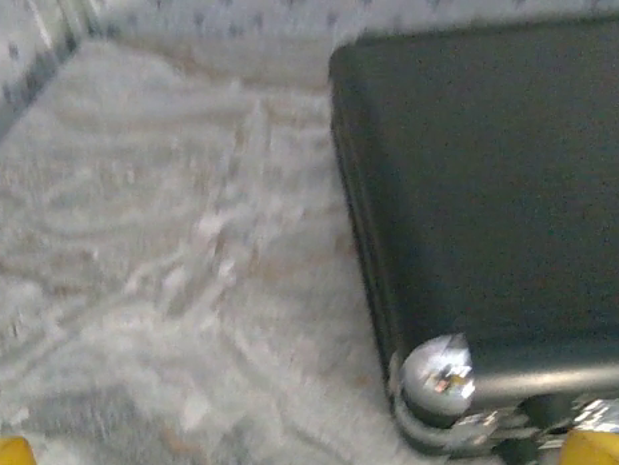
Seen from the camera, the surface at (311, 291) lies at a depth of 10 inches.
The vector from the surface at (228, 366) to the surface at (311, 291) has a length of 2 inches.
Between the surface at (520, 297) and the surface at (122, 302), the one more in the foreground is the surface at (520, 297).
The surface at (399, 56) is at a depth of 10 inches.
As for the surface at (242, 171) and the surface at (54, 102), the farther away is the surface at (54, 102).
